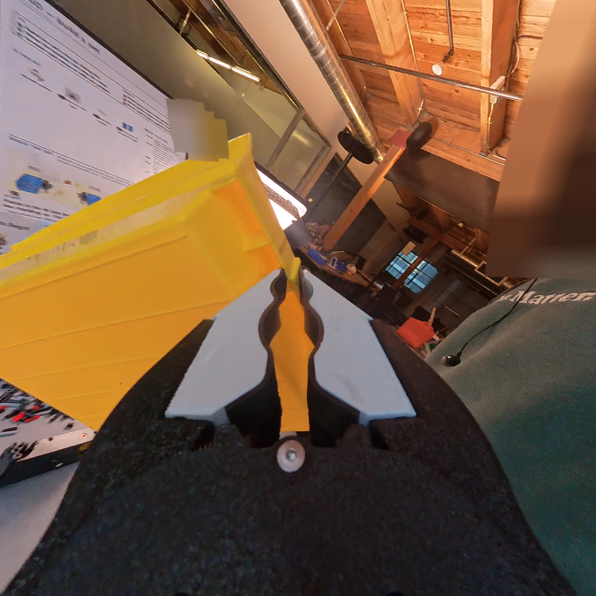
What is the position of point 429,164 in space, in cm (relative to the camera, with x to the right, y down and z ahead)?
(207.8, -210.7, 395.2)

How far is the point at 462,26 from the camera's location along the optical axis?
8.038 ft

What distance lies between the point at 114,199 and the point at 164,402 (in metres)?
0.172

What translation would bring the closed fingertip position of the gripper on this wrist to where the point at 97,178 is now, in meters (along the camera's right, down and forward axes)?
(-0.346, -0.192, 0.279)

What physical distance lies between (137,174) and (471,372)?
621 millimetres

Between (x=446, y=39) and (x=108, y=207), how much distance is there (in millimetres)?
4071

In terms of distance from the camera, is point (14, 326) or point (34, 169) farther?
point (34, 169)

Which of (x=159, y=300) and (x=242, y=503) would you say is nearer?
(x=242, y=503)

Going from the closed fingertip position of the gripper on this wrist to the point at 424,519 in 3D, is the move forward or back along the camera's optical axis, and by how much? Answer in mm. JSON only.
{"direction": "back", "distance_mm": 109}

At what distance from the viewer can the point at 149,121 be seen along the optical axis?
0.497m

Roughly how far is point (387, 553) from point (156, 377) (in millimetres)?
67

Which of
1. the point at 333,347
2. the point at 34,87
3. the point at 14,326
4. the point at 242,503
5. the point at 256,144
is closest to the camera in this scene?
the point at 242,503

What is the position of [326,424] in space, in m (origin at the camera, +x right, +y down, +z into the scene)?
(0.009, 0.038, 0.075)

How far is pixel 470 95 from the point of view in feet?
10.140

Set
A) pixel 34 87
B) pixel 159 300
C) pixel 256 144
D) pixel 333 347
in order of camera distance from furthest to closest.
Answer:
pixel 256 144, pixel 34 87, pixel 159 300, pixel 333 347

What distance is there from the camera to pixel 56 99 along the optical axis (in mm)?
375

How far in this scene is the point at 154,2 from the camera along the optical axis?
2.691m

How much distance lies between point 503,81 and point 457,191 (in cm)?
136.9

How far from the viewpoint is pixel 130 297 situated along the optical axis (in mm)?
127

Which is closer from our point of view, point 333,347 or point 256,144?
point 333,347

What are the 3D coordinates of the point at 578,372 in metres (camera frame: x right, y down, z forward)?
(0.190, 0.050, 0.170)

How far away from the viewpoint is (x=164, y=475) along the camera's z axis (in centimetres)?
4.9

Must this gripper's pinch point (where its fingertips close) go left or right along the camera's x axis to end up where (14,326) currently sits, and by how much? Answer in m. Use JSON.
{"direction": "left", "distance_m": 0.170}

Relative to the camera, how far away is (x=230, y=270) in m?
0.119

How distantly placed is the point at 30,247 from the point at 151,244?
0.157 metres

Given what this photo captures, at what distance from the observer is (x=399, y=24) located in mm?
2788

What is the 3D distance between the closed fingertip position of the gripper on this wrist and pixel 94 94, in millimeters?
536
